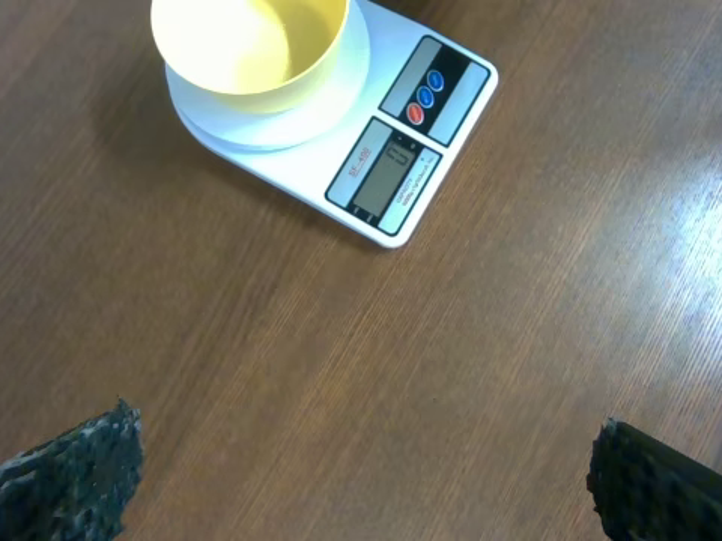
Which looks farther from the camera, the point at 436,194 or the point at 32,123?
the point at 32,123

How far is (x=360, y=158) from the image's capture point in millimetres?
330

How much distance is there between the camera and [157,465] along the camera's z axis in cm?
32.1

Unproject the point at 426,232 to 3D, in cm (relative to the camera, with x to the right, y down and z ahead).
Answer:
(4.5, -2.6, 33.8)

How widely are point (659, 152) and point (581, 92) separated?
7.0 centimetres

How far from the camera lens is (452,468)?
0.305 m

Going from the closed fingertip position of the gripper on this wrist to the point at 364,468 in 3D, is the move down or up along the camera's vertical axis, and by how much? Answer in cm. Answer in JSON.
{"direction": "down", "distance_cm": 9.2}

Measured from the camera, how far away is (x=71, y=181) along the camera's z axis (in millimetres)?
371

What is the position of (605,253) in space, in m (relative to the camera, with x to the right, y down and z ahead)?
(0.165, -0.012, 0.325)

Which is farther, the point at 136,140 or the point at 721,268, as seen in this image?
the point at 136,140

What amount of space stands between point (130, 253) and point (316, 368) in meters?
0.160

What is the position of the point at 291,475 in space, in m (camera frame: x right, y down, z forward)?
(-0.045, 0.131, 0.312)

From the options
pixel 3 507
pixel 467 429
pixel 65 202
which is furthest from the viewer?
pixel 65 202

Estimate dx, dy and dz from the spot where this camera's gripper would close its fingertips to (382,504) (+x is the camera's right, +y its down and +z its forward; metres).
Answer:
(0.012, 0.113, 0.209)

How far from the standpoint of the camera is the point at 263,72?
1.073ft

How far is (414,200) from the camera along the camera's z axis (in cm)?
32.7

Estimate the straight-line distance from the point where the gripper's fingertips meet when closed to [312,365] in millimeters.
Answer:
235

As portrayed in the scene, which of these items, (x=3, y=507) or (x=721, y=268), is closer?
(x=3, y=507)

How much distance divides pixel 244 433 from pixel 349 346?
8.9cm

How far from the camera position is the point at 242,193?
0.356 meters

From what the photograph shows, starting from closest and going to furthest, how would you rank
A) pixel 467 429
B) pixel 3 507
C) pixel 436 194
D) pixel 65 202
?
1. pixel 3 507
2. pixel 467 429
3. pixel 436 194
4. pixel 65 202

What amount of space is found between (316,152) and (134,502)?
25.9 cm

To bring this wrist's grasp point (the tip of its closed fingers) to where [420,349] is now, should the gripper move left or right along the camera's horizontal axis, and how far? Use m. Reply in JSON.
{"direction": "right", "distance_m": 0.038}

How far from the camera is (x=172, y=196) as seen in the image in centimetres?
36.1

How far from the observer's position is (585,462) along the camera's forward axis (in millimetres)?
299

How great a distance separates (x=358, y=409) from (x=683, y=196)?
26.5 cm

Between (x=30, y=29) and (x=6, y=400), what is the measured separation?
29.6 cm
